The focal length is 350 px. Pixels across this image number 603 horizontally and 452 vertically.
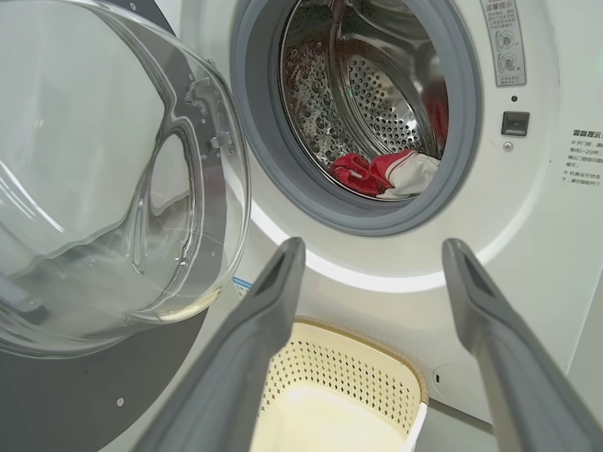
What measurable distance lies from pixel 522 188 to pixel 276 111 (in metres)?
0.344

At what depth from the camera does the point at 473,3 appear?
247 mm

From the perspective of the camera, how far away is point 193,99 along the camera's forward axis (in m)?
0.293

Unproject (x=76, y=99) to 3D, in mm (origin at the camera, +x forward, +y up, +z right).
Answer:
(225, 75, -132)

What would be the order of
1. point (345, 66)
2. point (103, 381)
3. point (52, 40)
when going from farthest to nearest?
point (345, 66) → point (103, 381) → point (52, 40)

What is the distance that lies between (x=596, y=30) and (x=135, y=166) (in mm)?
321

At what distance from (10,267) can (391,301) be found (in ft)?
1.222

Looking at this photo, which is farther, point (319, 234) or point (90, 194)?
point (319, 234)

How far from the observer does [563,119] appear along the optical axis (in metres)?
0.232

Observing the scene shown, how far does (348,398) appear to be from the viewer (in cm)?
55.9

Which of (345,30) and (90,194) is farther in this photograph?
(345,30)

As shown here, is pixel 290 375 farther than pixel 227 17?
Yes

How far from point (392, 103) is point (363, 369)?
0.502 m

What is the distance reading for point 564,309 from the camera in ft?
1.007

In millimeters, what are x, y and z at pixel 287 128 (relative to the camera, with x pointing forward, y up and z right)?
(525, 144, -21)

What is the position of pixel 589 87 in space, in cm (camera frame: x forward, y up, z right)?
(21.2, 9.7, 19.9)

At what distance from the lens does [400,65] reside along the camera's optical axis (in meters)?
0.662

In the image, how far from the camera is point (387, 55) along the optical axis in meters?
0.665

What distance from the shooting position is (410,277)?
1.415ft

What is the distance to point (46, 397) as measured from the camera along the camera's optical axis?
0.264 m

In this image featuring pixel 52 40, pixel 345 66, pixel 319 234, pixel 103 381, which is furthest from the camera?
pixel 345 66

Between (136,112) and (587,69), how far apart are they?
31.0 cm

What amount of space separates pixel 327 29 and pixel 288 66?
17.0 cm
